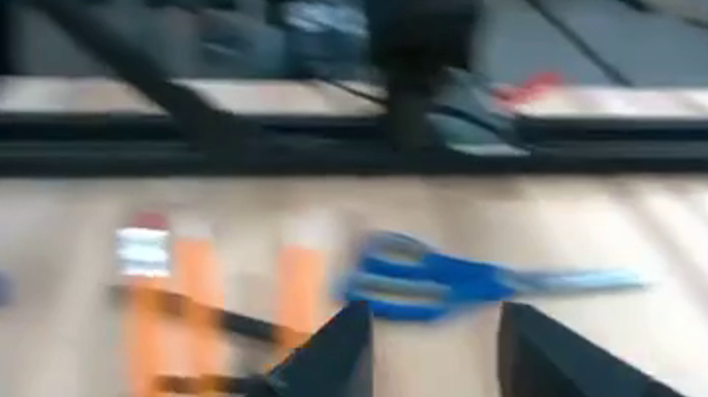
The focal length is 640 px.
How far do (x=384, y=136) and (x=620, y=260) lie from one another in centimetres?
19.6

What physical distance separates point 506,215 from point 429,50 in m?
0.129

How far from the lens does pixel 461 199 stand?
1.537 feet

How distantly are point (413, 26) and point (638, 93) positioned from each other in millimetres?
321

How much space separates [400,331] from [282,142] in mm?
199

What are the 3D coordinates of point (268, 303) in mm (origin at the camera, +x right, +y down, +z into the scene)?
(-48, 60, 365)

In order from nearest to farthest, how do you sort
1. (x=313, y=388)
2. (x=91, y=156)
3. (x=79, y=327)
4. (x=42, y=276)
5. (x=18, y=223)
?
(x=313, y=388) → (x=79, y=327) → (x=42, y=276) → (x=18, y=223) → (x=91, y=156)

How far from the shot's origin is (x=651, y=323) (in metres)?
0.360

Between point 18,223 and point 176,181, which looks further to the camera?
point 176,181

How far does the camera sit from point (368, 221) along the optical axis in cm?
43.9

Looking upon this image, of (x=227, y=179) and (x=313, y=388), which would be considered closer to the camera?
(x=313, y=388)

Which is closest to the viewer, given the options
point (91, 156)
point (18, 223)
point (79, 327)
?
point (79, 327)

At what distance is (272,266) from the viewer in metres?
0.394

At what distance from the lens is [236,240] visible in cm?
41.4

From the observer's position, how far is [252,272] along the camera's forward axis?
15.32 inches

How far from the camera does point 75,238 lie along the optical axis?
1.344 feet

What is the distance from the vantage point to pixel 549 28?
3.370 meters

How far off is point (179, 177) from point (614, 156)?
1.107ft

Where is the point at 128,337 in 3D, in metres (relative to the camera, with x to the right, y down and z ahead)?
(-0.118, 0.073, 0.339)

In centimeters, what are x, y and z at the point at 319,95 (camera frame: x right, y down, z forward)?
(-3.1, -9.4, 59.3)

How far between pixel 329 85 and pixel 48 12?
0.264m

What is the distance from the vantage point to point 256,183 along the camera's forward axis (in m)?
0.475

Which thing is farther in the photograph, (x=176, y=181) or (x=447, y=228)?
(x=176, y=181)
